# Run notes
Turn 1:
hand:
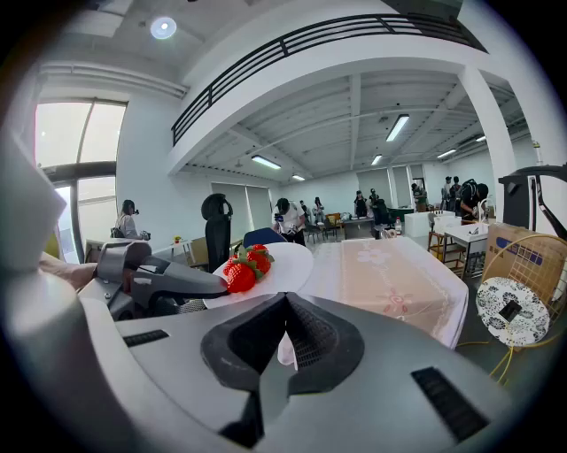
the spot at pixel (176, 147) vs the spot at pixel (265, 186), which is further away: the spot at pixel (265, 186)
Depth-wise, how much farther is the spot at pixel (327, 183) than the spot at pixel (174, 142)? 8.4 ft
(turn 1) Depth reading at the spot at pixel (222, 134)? 6.9 ft
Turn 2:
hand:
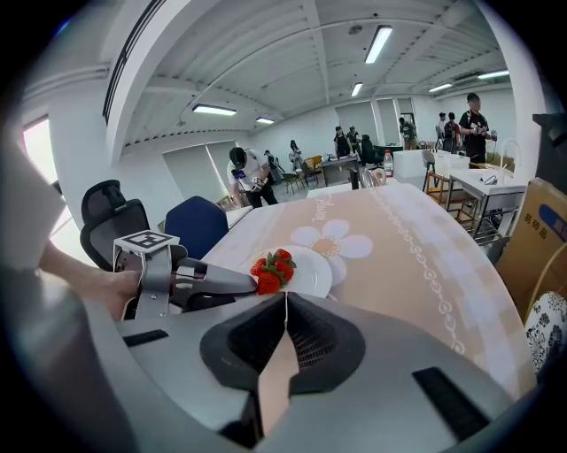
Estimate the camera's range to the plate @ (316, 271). 0.7 ft
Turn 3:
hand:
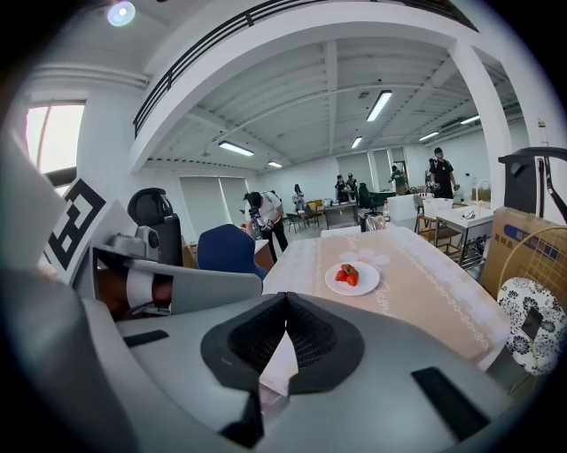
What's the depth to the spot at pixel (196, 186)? 11.0 ft
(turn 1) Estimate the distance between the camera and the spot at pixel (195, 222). 10.0 ft
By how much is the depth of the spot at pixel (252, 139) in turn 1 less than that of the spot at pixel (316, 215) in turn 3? 6.6 ft
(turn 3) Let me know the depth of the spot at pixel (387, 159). 13.7 ft
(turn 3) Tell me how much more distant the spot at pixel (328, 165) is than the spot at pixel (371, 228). 12.0 ft
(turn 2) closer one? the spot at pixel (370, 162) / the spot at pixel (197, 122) the spot at pixel (197, 122)
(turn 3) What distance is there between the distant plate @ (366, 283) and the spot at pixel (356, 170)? 17.8 ft
